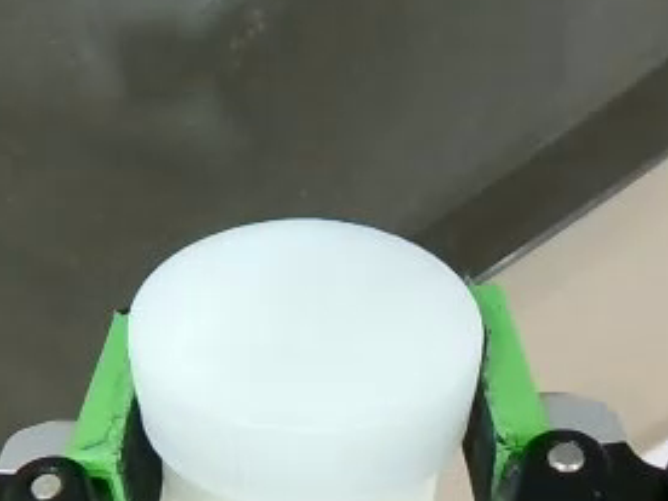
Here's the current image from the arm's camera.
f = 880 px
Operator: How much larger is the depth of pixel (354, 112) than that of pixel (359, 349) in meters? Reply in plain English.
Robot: by 0.174 m
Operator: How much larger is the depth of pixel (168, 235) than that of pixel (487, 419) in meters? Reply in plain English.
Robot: by 0.194 m
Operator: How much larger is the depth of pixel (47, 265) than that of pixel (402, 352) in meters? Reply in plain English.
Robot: by 0.196 m
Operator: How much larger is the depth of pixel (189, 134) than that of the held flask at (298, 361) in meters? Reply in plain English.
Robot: by 0.178 m
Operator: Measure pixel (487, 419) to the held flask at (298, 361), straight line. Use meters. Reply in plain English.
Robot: Estimated: 0.027 m.
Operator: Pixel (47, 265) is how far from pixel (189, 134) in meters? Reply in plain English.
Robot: 0.076 m
